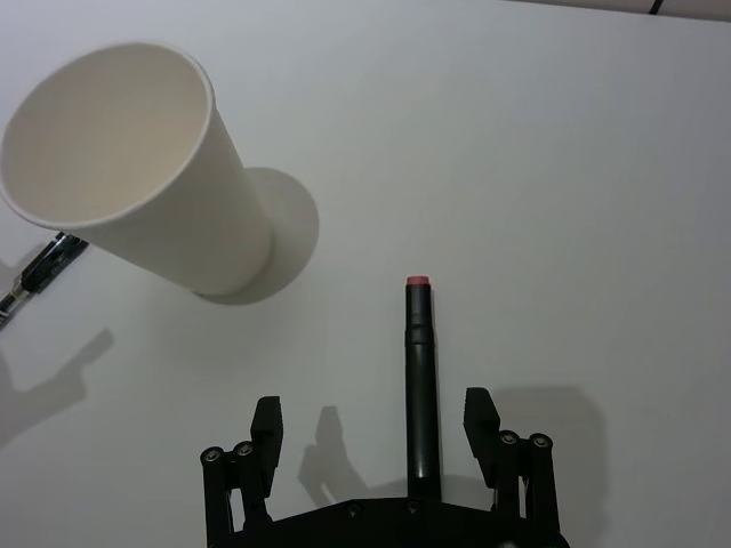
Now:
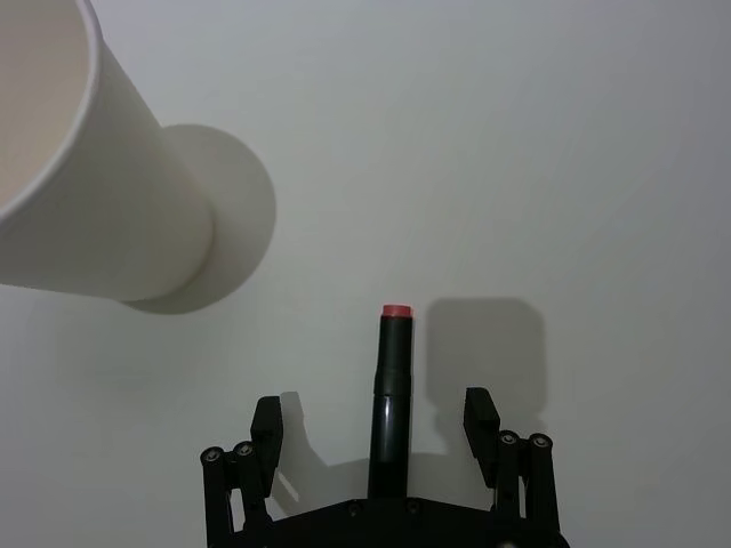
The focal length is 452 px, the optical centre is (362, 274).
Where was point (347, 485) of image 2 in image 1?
[387, 434]
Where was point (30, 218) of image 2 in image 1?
[170, 195]
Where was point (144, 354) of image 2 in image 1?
[219, 340]
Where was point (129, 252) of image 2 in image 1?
[217, 241]
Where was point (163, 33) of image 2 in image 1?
[229, 107]
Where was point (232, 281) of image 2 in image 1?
[286, 279]
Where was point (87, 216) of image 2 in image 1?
[198, 201]
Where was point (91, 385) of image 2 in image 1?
[179, 366]
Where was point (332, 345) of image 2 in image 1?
[368, 322]
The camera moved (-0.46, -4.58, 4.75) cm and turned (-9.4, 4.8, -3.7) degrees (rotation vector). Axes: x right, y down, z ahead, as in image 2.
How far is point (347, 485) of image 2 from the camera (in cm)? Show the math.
In image 1: (387, 434)
Lens distortion: small
With the camera's turn undone = (387, 434) rotated by (9.4, -4.8, 3.7) degrees = (341, 354)
Disparity in y = 354 - 485 = -131 px
Pixels from centre = 354 - 274 = 80 px
Depth = (focal length · move down - pixels from centre · move ahead) / disparity = (452 · (-4.58) - 80 · 4.75) / (-131) = (-2070.16 - 380) / (-131) = -2450.16 / (-131) = 18.7 cm
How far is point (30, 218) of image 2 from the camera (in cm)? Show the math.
In image 1: (170, 195)
Lens distortion: small
With the camera's turn undone = (170, 195) rotated by (9.4, -4.8, 3.7) degrees = (122, 96)
Disparity in y = 96 - 218 = -122 px
Pixels from centre = 96 - 274 = -178 px
Depth = (focal length · move down - pixels from centre · move ahead) / disparity = (452 · (-4.58) - (-178) · 4.75) / (-122) = (-2070.16 - (-845.5)) / (-122) = -1224.66 / (-122) = 10.0 cm
